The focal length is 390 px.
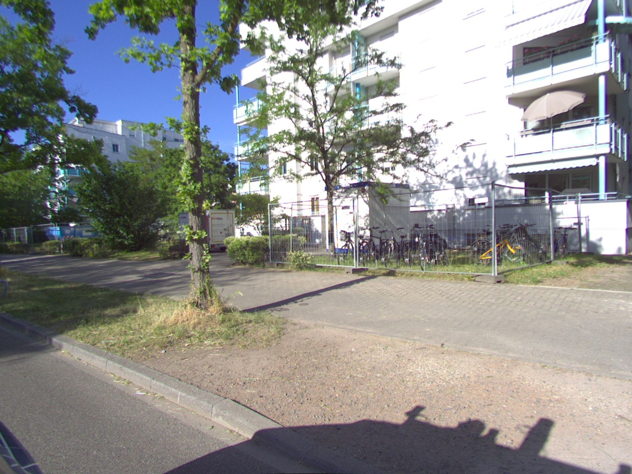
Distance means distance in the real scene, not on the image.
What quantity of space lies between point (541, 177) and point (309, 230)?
12.9 metres

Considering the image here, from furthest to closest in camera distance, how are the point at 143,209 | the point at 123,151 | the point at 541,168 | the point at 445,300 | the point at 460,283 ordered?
the point at 123,151 → the point at 143,209 → the point at 541,168 → the point at 460,283 → the point at 445,300

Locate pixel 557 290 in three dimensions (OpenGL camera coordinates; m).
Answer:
(4.09, -0.89, -6.74)

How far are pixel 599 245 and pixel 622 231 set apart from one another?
78 centimetres

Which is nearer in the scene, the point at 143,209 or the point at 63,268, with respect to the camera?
the point at 63,268

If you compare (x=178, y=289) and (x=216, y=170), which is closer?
(x=178, y=289)

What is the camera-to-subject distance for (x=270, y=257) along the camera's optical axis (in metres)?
12.6

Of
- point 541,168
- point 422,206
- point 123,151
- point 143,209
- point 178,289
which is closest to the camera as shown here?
point 178,289

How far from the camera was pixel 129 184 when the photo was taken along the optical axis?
20.8 metres

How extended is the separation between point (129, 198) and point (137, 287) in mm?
12395

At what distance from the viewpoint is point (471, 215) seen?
1778cm

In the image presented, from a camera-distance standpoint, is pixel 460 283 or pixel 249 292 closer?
pixel 460 283

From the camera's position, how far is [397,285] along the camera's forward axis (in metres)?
8.24

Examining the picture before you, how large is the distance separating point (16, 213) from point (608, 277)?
1934 inches

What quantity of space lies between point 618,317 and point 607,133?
11549 mm

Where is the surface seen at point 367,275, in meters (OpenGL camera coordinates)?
(1.34, -0.96, -10.21)

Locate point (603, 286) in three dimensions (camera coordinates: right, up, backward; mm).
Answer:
(5000, -839, -6945)

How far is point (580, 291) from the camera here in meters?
6.58

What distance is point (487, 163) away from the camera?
1720 centimetres

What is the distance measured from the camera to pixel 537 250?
1024cm

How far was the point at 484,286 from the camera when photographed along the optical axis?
24.9 ft

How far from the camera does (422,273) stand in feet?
30.9

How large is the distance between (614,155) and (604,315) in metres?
12.5
